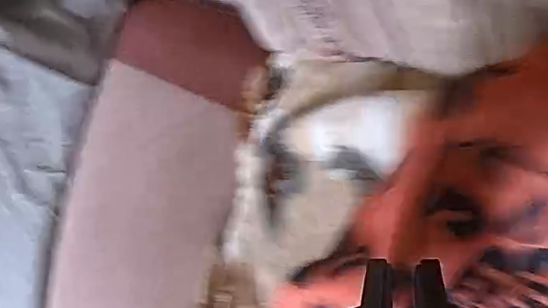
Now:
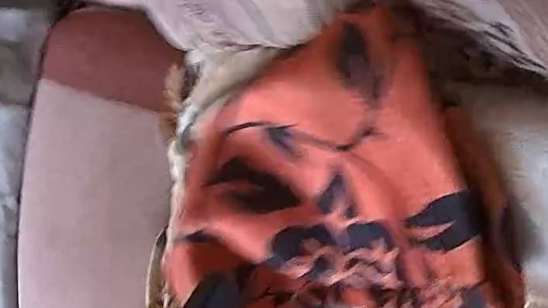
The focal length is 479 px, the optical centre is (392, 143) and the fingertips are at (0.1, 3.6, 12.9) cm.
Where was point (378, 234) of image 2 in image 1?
out of view
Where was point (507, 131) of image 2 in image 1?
out of view
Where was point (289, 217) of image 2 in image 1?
[474, 233]
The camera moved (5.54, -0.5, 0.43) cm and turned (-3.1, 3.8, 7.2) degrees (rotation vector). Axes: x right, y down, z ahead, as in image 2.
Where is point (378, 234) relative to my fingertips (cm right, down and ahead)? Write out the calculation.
In image 1: out of view, so can't triangulate
Depth: about 14.8 cm
Right of the camera = (x - centre x) * depth / focal length = (378 - 392) * 14.8 / 479 = -0.4 cm
Down from the camera = (y - centre y) * depth / focal length = (234 - 143) * 14.8 / 479 = 2.8 cm
Offset = (right, down, depth) - fingertips = (-0.4, 2.8, 14.8) - (0.1, 3.6, 12.9) = (-0.5, -0.8, 1.9) cm
Is that point where the fingertips would close? no
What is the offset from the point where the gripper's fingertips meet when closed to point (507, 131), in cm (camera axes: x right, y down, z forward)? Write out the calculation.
In image 1: out of view, so can't triangulate
Depth: about 14.8 cm
Right of the camera = (x - centre x) * depth / focal length = (507 - 392) * 14.8 / 479 = 3.6 cm
Down from the camera = (y - centre y) * depth / focal length = (131 - 143) * 14.8 / 479 = -0.4 cm
Offset = (right, down, depth) - fingertips = (3.6, -0.4, 14.8) - (0.1, 3.6, 12.9) = (3.5, -4.0, 1.9) cm
Is that point where the fingertips would close? no
